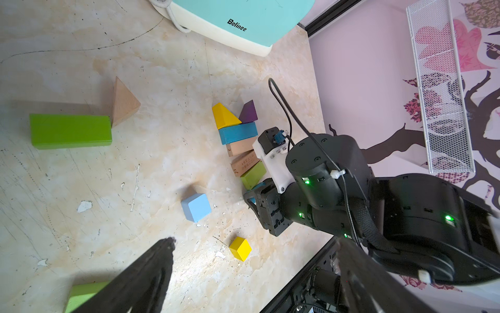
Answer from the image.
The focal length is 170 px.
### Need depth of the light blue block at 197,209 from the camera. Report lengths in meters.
The depth is 0.259 meters.

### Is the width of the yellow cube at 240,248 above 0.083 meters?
no

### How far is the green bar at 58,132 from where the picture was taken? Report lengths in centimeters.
Depth: 17.5 centimeters.

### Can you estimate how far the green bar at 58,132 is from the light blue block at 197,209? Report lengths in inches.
Just about 6.8 inches.

